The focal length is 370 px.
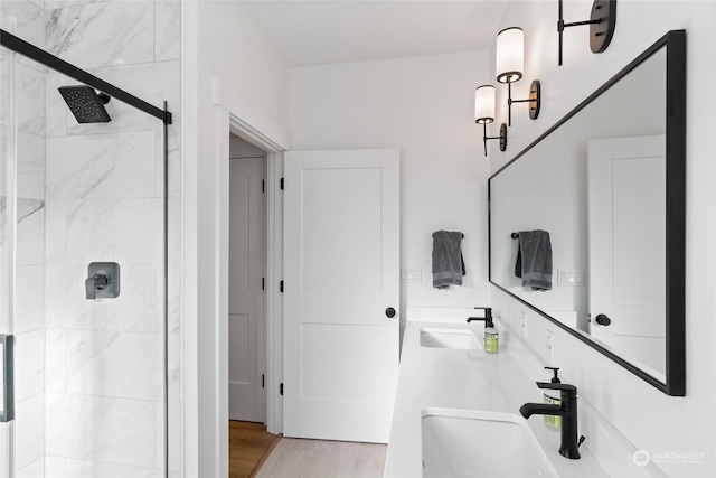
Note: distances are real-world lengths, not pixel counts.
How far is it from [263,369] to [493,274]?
184 cm

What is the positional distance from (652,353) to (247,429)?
269 cm

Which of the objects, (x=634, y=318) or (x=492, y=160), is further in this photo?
(x=492, y=160)

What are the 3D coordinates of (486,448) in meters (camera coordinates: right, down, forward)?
(0.39, 0.64, 1.12)

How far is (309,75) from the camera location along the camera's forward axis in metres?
2.70

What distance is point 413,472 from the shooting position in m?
0.87

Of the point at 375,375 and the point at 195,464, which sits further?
the point at 375,375

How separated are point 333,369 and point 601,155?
6.85 ft

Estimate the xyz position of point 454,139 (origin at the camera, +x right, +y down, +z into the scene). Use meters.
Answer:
(0.67, -0.69, 2.53)

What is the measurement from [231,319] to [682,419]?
2.73 metres

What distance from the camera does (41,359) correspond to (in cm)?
138

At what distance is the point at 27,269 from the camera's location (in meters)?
1.34

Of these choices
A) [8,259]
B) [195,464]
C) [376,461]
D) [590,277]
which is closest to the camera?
[590,277]

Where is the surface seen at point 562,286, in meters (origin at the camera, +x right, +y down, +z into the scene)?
(0.67, 0.15, 1.19)

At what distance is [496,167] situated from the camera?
2.28 metres

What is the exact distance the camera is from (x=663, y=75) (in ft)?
2.27

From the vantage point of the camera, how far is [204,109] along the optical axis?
5.15ft

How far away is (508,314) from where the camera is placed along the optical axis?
6.52 ft

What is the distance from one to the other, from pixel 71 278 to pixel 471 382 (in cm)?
165

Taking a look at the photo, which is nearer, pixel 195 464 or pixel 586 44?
pixel 586 44

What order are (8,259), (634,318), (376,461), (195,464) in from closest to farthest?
(634,318), (8,259), (195,464), (376,461)

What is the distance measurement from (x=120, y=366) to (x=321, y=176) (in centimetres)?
158

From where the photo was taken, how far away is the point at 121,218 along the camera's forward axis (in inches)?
59.8
